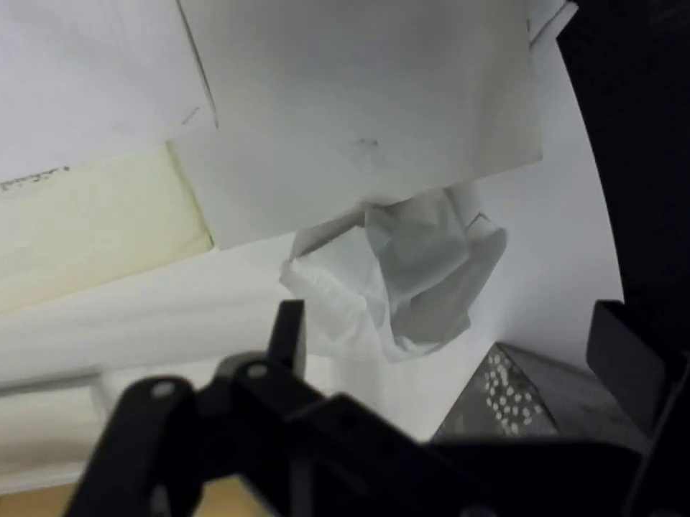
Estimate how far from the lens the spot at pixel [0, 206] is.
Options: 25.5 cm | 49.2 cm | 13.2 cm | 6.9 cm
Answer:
25.5 cm
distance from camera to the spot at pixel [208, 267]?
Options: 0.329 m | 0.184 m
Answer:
0.329 m
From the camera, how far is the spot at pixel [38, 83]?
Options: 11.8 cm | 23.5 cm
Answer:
23.5 cm
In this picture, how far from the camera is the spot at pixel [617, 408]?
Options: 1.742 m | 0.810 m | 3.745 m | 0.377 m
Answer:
0.377 m
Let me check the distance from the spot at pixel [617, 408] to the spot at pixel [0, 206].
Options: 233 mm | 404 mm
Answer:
404 mm
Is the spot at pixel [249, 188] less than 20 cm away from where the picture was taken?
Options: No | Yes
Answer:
No
